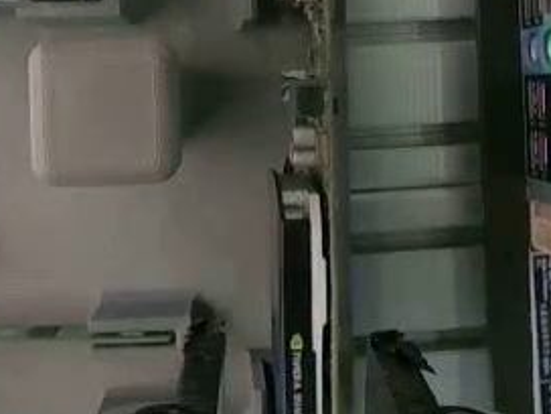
In this photo, does the surface at x=227, y=234 lie less than 5 inches from the point the shot was taken from? (Y/N)
N
Farther one, the surface at x=213, y=136 or the gpu near x=304, y=390?
the surface at x=213, y=136
What depth would a depth sensor at the camera report for the surface at x=169, y=27?
approx. 11.4 inches
